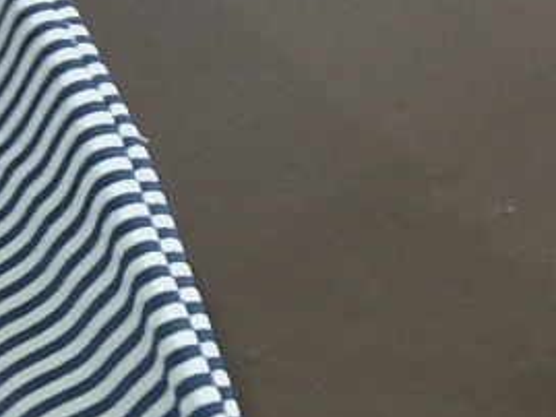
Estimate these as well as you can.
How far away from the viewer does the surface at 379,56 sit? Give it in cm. 25.3 cm
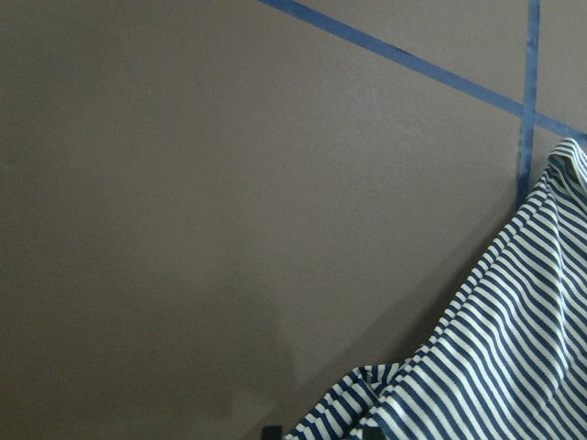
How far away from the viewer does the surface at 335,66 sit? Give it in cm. 24.8 cm
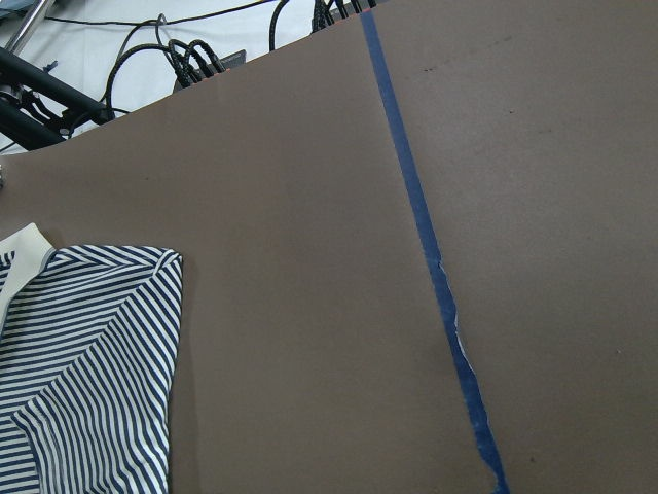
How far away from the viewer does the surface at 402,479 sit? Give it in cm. 27.6 cm
